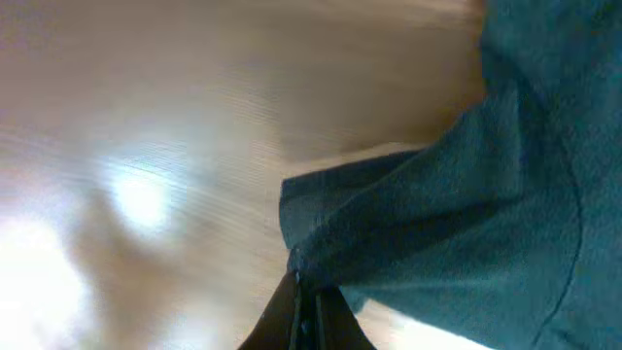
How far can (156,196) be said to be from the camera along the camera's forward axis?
0.25m

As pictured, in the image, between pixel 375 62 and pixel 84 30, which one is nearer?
pixel 375 62

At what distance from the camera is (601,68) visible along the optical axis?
13.1 cm

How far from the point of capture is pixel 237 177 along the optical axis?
22.4 centimetres

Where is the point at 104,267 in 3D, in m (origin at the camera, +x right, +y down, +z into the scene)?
(-0.188, 0.087, 0.288)

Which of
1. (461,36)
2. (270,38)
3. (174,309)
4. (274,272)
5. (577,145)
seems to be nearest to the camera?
(577,145)

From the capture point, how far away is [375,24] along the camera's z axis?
174 mm

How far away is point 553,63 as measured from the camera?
0.449 feet

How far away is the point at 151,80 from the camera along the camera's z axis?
0.23m

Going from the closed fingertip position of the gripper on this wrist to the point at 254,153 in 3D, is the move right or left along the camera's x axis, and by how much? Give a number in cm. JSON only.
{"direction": "left", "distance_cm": 3.7}

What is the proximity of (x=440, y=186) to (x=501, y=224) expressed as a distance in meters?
0.04

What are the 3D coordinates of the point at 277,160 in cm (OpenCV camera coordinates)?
(-2.1, -0.9, 21.2)

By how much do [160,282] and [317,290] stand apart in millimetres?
239

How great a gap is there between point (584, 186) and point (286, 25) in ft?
0.57

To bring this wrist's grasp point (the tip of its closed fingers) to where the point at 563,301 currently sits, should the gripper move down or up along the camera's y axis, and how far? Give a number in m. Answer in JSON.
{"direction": "down", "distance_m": 0.030}

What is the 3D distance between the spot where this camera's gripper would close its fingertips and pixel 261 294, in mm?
160

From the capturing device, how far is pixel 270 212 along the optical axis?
8.73 inches

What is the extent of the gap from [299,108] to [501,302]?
15.6 cm

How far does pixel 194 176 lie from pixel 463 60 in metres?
0.19

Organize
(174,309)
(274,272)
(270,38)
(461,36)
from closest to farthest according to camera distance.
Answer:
(461,36), (270,38), (274,272), (174,309)

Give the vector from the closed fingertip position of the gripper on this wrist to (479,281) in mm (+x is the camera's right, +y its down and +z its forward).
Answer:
(88, 20, 66)

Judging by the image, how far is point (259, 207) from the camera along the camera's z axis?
0.22 m

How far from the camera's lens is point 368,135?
0.623 feet

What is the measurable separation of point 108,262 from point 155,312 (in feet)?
0.21

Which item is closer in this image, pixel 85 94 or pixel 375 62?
pixel 375 62

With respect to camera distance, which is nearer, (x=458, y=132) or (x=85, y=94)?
(x=458, y=132)

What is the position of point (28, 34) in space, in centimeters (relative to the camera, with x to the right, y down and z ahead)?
(-22.2, -11.1, 24.8)
